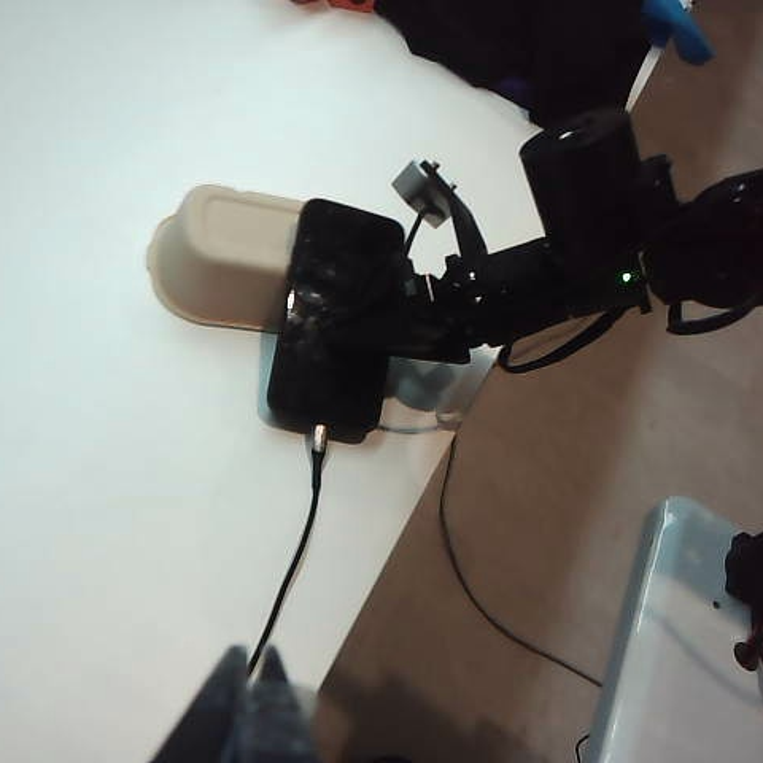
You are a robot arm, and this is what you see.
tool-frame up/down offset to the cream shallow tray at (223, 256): 4 inches down.
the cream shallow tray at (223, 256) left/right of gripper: Left.
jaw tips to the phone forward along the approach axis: 15 inches.
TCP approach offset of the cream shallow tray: 17 inches.
